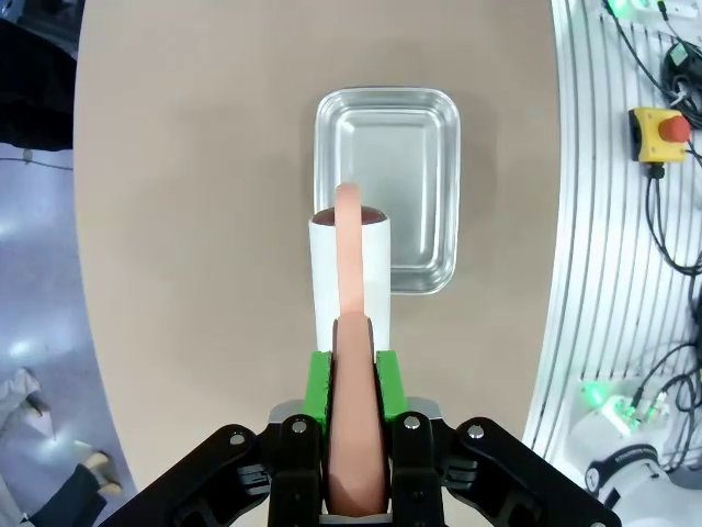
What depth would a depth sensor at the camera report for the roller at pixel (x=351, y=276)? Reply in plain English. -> Looks like 15.7 cm.
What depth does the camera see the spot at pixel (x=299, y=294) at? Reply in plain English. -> Approximately 43.3 cm.
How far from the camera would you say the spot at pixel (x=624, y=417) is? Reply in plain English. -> Estimated at 50.2 cm.
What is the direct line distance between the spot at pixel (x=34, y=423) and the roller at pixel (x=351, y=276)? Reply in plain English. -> Around 252.4 cm, point to point.
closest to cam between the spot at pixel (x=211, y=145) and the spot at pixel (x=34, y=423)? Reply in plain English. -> It looks like the spot at pixel (x=211, y=145) is nearer.
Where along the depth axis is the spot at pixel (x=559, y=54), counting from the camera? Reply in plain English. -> It's about 46.5 cm away.
